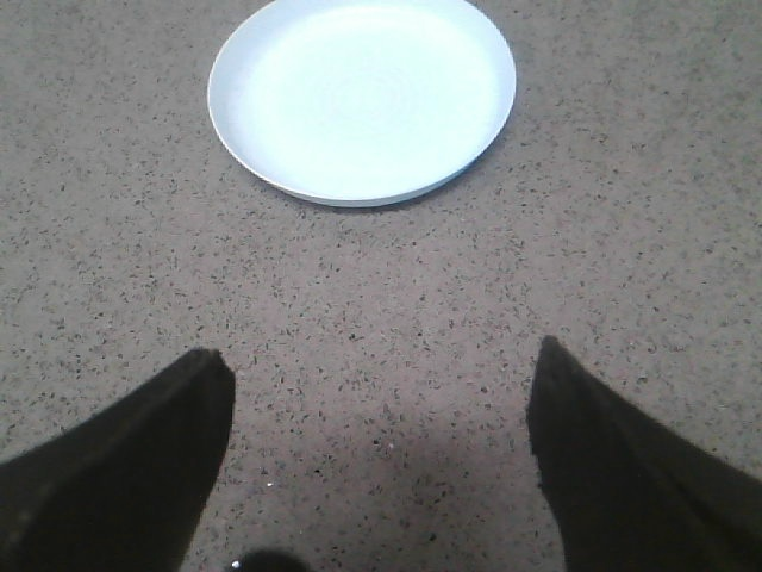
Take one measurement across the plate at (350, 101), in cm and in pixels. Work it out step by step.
Actual size ~ 18.0 cm
Opposite edges: (208, 103), (512, 103)
Apparent size = 512 - 208 = 304 px
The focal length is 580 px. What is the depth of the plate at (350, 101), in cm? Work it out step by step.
Distance = focal length * actual size / apparent size = 580 * 18.0 / 304 = 34.3 cm
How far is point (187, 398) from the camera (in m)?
0.096
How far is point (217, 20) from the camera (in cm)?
42.1
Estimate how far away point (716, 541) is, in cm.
6.5
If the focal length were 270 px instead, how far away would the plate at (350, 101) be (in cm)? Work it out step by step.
Distance = focal length * actual size / apparent size = 270 * 18.0 / 304 = 16.0 cm
